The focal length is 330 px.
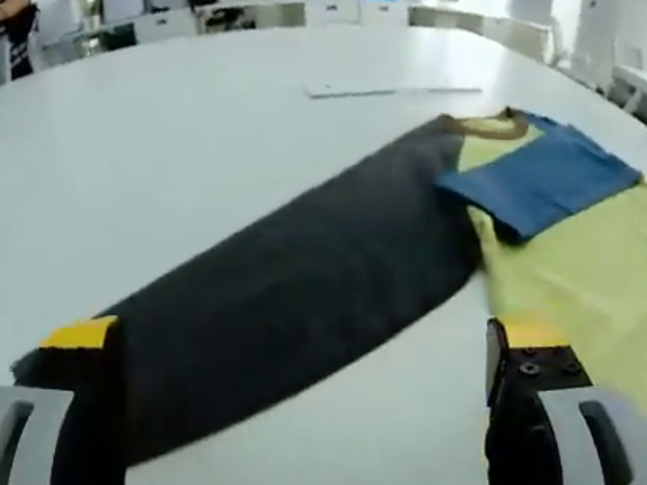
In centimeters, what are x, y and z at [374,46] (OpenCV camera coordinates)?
(12.1, -42.9, 64.1)

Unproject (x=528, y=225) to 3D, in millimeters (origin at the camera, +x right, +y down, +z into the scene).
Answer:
(161, -7, 227)

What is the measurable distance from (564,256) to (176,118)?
1.426 ft

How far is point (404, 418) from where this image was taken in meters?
0.15

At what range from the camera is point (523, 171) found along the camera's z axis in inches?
10.82

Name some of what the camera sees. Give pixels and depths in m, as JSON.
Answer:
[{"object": "white tabletop", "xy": [101, 175], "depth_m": 0.280}, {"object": "dark sleeve", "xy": [274, 284], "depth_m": 0.201}]

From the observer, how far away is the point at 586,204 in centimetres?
24.8

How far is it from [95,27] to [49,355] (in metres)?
2.59

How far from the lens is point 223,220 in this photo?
0.24 metres

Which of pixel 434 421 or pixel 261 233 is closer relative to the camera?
pixel 434 421

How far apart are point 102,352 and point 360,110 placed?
0.38 m

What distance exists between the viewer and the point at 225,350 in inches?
6.69

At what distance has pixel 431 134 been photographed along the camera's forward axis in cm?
33.6

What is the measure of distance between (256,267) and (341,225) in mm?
66

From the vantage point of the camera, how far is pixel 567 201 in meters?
0.25

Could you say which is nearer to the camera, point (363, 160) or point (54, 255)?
point (54, 255)

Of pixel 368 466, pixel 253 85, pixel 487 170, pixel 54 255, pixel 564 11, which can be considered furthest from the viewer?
pixel 564 11

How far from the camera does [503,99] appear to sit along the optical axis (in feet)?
1.46
